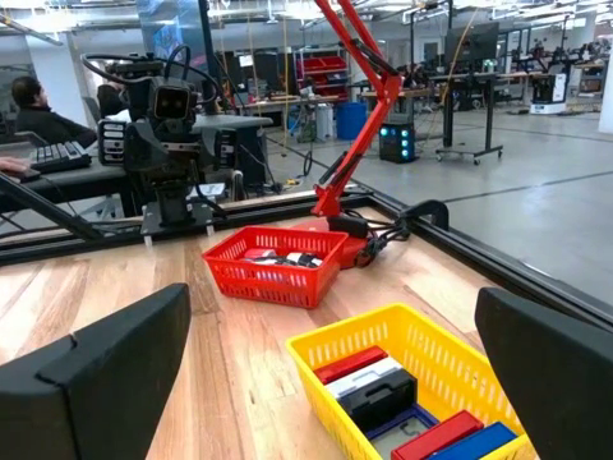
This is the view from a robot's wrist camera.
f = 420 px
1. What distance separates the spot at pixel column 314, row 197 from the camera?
0.848 meters or so.
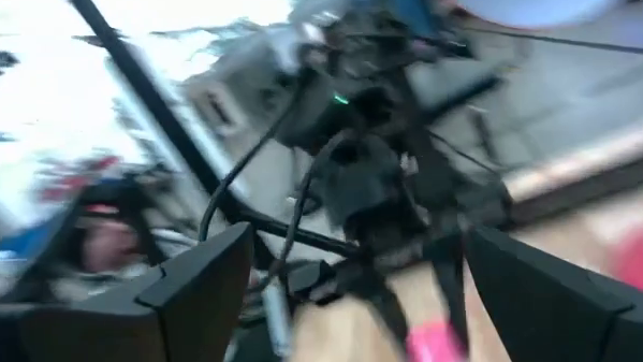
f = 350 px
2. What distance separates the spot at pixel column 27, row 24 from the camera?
2.905 meters or so.
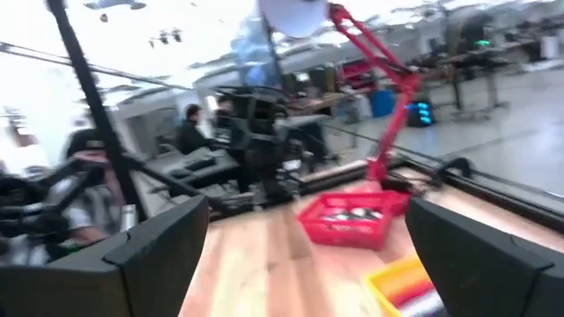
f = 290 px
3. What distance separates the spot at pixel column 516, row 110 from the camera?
4.151 meters or so.
